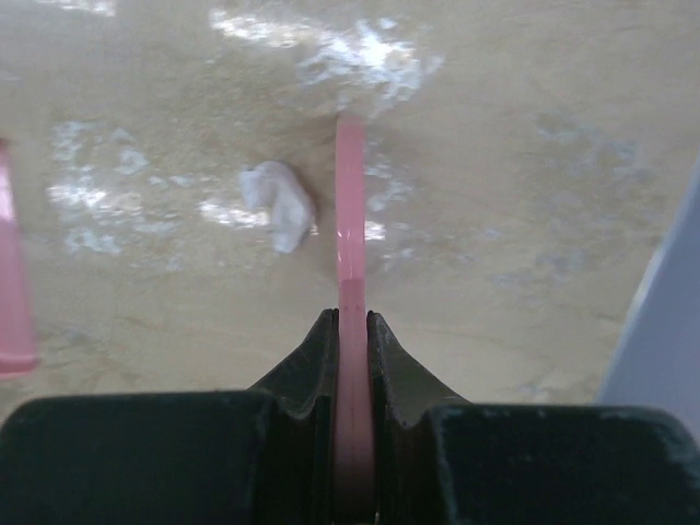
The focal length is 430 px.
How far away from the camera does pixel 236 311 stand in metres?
0.28

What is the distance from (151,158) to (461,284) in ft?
0.67

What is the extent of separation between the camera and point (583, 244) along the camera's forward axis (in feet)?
0.96

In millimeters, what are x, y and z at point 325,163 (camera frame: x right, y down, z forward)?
(-19, -61, 248)

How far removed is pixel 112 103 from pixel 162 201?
0.06m

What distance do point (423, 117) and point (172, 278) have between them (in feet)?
0.58

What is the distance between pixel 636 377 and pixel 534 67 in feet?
0.87

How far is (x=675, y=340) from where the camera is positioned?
33.8 cm

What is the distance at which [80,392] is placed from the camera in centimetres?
28.5

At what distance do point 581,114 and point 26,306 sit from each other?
354mm

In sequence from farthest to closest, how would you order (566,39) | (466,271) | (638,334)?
(638,334)
(466,271)
(566,39)

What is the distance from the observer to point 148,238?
25.1 cm

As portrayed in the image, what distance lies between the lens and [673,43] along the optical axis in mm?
247

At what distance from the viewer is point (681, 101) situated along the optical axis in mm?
262

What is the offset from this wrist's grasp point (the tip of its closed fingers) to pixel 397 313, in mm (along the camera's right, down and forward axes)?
(28, 12, 146)

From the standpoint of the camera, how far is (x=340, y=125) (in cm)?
23.5

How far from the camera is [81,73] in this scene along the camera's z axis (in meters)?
0.21

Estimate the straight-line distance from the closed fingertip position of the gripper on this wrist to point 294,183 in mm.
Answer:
126

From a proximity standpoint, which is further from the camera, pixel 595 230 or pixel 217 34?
pixel 595 230

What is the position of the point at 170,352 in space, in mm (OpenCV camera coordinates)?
(-125, 55, 283)

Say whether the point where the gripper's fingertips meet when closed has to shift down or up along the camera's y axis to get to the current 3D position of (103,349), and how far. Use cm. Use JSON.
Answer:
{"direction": "down", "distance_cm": 3.4}

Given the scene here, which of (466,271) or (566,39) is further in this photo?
(466,271)

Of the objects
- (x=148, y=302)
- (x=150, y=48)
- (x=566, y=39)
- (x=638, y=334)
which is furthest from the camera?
(x=638, y=334)

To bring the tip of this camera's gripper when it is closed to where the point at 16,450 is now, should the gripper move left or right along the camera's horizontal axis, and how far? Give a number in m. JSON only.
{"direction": "left", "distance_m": 0.024}

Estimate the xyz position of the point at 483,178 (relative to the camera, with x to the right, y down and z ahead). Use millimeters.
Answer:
(77, -56, 265)

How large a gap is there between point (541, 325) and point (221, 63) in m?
0.27

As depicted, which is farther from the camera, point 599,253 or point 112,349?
point 599,253
